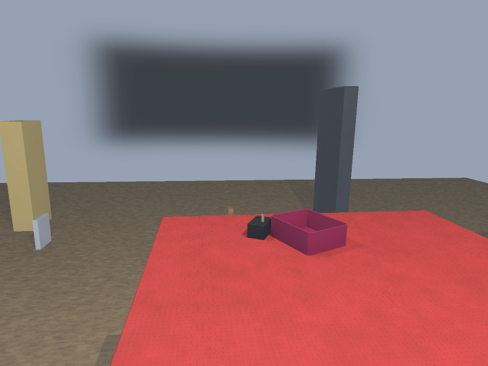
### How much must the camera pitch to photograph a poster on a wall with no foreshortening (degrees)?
12°

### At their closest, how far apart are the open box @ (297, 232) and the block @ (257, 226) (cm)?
0.6 cm

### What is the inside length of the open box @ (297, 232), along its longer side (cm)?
13.8 cm

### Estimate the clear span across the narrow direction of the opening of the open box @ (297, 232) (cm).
11.5 cm

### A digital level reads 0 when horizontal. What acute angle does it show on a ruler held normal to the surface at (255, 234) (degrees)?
0°

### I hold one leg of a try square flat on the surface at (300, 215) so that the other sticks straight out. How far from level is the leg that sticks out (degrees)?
0°

